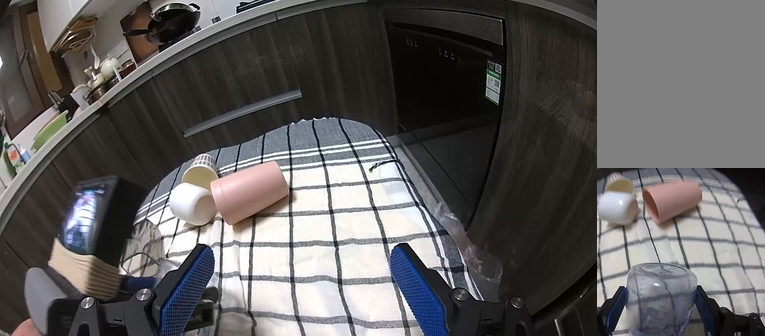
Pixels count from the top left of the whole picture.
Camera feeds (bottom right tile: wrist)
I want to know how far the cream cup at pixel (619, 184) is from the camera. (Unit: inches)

7.4 in

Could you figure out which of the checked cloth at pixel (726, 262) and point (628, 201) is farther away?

the checked cloth at pixel (726, 262)

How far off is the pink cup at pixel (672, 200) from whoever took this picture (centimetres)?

17.7 cm

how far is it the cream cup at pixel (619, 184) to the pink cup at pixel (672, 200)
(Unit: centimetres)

13.0 cm

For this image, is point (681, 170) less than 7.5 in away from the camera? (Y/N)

N

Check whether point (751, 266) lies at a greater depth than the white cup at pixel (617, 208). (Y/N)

Y

